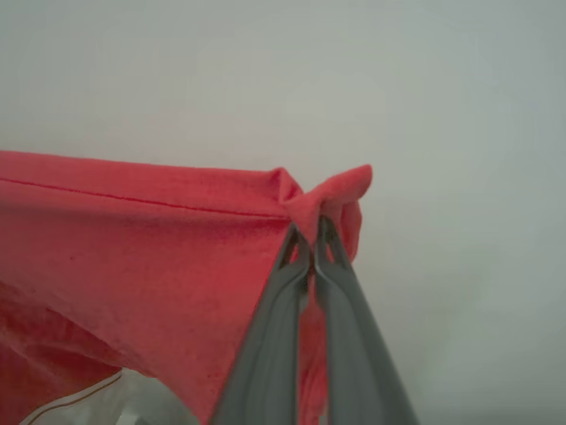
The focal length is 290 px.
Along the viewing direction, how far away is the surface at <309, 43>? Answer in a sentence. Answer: The distance between the lens and the surface at <309, 43> is 208 millimetres.
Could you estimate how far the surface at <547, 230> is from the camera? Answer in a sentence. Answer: From where the picture was taken, the surface at <547, 230> is about 231 millimetres away.
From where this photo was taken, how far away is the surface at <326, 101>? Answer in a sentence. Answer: The surface at <326, 101> appears at a camera distance of 222 millimetres.
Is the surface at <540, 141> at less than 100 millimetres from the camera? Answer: No.
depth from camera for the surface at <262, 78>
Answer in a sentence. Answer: The surface at <262, 78> sits 224 millimetres from the camera.
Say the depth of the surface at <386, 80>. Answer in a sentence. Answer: The surface at <386, 80> sits 208 millimetres from the camera.
